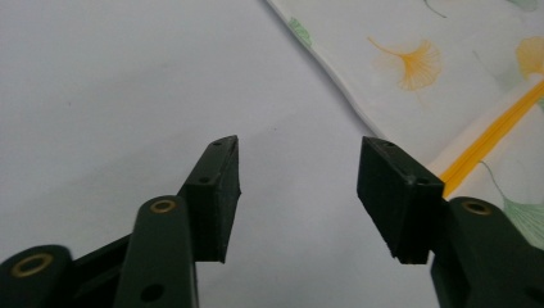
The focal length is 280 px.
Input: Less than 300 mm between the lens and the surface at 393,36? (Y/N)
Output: Y
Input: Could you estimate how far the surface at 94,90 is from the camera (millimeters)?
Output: I'd say 163 mm.
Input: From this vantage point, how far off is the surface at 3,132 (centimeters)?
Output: 14.5 cm, roughly.
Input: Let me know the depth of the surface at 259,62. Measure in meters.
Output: Somewhere near 0.192 m.
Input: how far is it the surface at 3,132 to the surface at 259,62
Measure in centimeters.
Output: 15.0 cm or so.
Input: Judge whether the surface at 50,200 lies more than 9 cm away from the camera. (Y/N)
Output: Y
